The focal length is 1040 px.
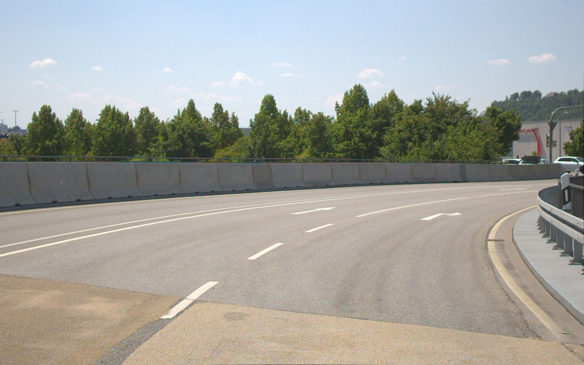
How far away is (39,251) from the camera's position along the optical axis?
53.1 feet

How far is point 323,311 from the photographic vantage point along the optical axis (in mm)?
10900

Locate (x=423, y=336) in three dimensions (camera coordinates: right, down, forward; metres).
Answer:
(1.21, 1.42, 9.42)

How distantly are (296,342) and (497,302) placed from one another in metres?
3.72

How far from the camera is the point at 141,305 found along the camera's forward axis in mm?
11012

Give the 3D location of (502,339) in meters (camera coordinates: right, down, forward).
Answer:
(1.94, 1.46, 9.52)

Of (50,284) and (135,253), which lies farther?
(135,253)

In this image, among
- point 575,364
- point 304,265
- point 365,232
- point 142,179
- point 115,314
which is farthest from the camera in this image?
point 142,179

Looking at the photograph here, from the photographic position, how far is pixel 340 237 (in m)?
20.8

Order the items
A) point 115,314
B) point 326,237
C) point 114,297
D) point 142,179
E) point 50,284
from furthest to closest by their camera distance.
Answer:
point 142,179
point 326,237
point 50,284
point 114,297
point 115,314

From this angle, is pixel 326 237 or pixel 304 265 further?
pixel 326 237

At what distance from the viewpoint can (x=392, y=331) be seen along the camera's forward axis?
9.62 m

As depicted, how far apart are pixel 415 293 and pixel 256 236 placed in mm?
8049

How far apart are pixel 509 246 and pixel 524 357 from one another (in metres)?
11.2

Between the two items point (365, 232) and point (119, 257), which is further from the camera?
point (365, 232)

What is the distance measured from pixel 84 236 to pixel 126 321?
934 centimetres

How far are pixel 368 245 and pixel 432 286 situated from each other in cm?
570

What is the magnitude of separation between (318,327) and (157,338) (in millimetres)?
1603

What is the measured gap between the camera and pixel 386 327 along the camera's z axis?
389 inches

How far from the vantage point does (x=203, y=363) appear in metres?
7.94

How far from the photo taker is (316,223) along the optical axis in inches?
982

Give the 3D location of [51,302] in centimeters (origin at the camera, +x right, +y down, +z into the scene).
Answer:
(-252, 130, 1100)

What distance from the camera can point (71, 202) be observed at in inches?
1139
